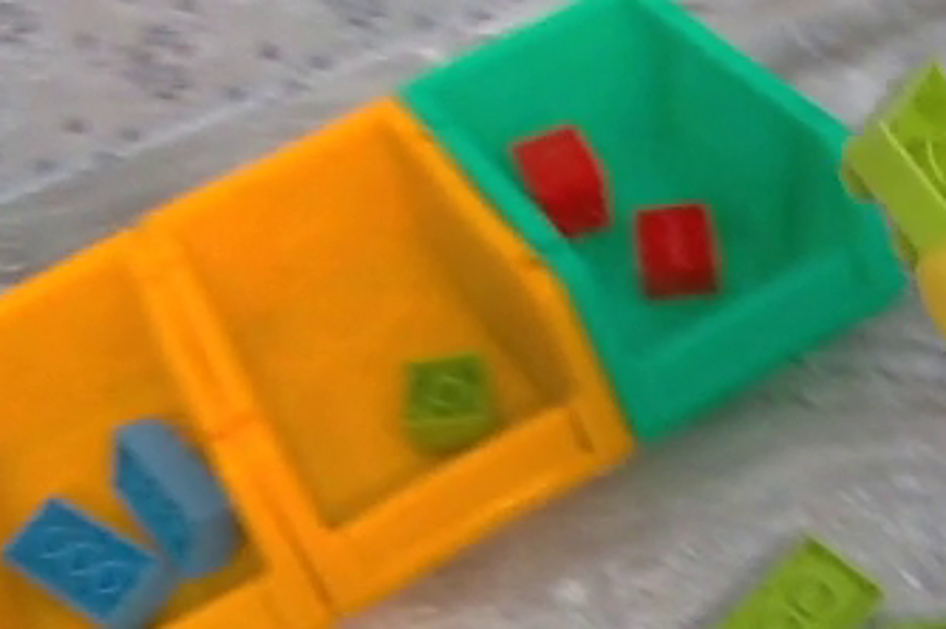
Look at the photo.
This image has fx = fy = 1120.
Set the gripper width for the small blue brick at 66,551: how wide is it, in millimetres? 31 mm
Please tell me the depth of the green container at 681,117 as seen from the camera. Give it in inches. 19.5 in
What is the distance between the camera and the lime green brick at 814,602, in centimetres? 36.9 cm
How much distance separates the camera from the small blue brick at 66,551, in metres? 0.427 m
